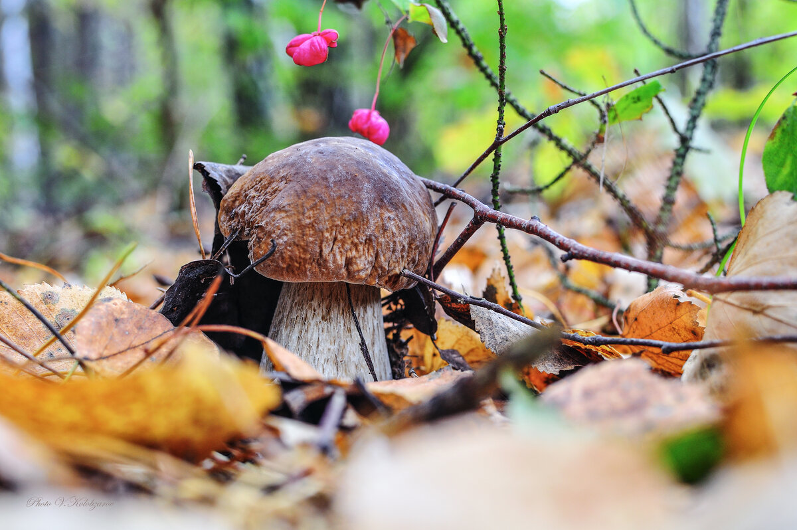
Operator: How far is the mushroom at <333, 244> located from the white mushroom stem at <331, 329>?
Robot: ~5 cm.
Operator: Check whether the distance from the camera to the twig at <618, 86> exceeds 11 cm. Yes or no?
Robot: Yes.
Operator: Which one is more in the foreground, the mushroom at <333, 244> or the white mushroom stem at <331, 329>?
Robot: The mushroom.
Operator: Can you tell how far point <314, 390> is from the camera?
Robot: ~19 cm.
